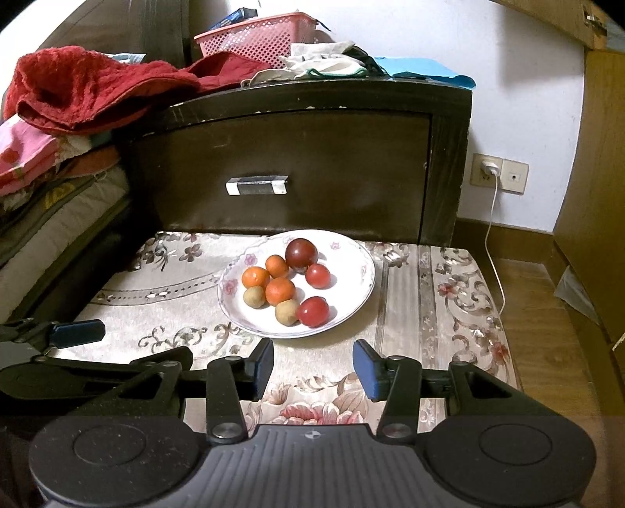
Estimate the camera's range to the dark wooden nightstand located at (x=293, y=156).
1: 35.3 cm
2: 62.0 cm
1: 35.3 cm
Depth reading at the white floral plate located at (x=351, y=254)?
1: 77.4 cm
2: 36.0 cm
2: 36.0 cm
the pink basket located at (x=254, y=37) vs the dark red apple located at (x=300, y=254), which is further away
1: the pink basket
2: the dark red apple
1: the pink basket
